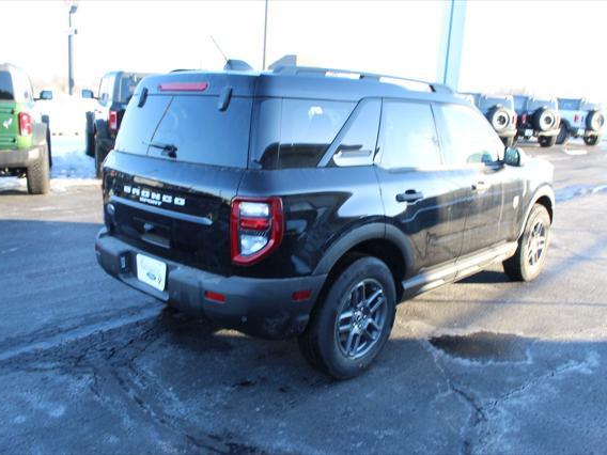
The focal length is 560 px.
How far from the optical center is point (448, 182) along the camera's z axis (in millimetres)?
4055

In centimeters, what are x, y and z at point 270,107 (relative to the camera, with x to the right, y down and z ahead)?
(-18, -65, 302)

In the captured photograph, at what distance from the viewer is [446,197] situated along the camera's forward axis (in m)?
4.01

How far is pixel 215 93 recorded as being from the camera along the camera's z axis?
126 inches

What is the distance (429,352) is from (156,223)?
208 centimetres

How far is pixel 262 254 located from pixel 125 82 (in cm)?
853

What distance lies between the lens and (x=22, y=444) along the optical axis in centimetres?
278

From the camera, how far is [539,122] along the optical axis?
20490 millimetres

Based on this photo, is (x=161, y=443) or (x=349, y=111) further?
(x=349, y=111)

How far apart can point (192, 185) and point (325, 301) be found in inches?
40.0

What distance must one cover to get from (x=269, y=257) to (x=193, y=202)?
548mm

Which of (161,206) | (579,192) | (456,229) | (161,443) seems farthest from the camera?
(579,192)

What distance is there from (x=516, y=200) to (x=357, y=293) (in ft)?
7.40

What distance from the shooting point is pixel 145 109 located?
3726 mm

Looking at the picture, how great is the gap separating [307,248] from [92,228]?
15.5 feet

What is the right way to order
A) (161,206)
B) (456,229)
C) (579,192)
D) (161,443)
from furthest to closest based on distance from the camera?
(579,192) > (456,229) > (161,206) > (161,443)

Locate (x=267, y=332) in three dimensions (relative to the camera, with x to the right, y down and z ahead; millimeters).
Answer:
(-197, 581, 3082)

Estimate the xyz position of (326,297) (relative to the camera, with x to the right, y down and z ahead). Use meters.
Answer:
(0.14, 0.41, 3.29)

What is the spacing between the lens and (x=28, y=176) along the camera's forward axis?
28.5ft

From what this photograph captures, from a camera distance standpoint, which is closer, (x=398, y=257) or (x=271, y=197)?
(x=271, y=197)

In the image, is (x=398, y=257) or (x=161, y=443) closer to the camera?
(x=161, y=443)

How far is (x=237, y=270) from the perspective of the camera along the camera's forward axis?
9.84ft

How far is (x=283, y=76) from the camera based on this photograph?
3.11 metres
